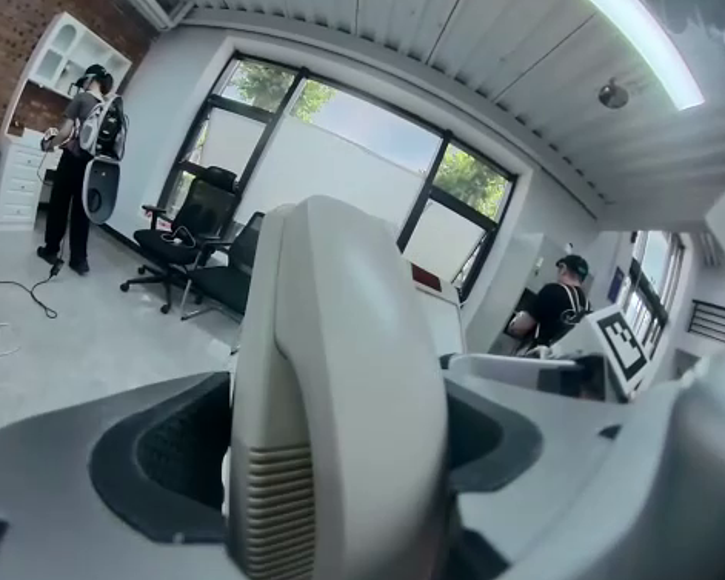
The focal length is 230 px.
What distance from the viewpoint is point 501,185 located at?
7.560ft

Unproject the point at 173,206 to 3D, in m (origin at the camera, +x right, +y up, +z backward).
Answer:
(-2.185, 0.920, -2.026)

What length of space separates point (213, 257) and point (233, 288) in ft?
2.512

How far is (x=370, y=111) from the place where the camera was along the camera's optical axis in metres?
2.005

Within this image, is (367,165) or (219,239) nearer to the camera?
(219,239)

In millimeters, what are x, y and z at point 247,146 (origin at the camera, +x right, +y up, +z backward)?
(-1198, 1514, -1962)

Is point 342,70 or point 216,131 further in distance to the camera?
point 216,131

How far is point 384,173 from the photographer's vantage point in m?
2.163

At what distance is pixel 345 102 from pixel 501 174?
74.08 inches

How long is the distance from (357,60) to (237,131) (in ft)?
4.823

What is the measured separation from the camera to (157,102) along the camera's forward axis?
4.533 ft

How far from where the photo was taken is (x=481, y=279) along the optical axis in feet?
7.462

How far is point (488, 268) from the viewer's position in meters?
2.237

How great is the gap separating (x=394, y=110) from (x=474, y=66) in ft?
2.945

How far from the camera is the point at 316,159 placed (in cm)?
205.5

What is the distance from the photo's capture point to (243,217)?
6.883 ft

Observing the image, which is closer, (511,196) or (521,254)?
(521,254)

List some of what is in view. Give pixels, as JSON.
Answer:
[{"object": "handset", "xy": [342, 399]}]
